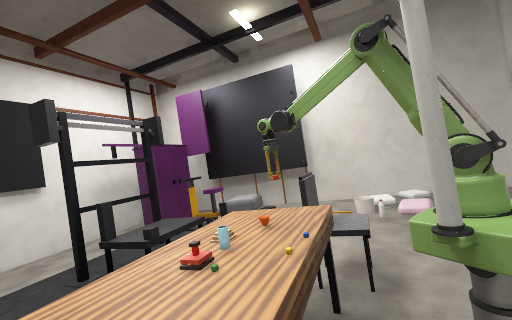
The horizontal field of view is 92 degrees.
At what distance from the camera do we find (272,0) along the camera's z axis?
4.773 meters

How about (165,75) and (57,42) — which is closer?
(57,42)

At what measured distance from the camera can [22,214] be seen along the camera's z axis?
4443mm

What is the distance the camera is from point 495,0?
4642mm

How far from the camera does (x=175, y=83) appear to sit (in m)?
7.599

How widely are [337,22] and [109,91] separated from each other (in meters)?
5.865

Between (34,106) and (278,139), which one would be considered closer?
(34,106)

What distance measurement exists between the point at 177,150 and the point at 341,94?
4.149 metres

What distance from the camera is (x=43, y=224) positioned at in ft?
15.440

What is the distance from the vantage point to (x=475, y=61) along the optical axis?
479.7cm

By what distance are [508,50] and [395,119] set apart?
2.136 metres

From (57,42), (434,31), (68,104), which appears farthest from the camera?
(68,104)

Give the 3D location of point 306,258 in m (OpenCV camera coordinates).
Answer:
(0.199, 0.388, 0.979)

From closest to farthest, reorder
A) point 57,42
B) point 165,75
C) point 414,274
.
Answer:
1. point 414,274
2. point 57,42
3. point 165,75

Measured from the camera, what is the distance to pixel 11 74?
458.7 cm

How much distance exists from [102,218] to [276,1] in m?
4.771

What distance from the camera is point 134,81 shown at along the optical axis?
717.9 centimetres

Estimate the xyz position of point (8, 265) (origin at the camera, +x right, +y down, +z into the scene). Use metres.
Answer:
(-4.169, 1.777, 4.180)

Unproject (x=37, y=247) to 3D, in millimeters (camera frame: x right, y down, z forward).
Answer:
(-4026, 1612, 4573)

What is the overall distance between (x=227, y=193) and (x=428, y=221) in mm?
6511

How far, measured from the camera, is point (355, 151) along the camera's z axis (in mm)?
5706

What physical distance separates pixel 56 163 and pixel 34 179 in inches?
21.83
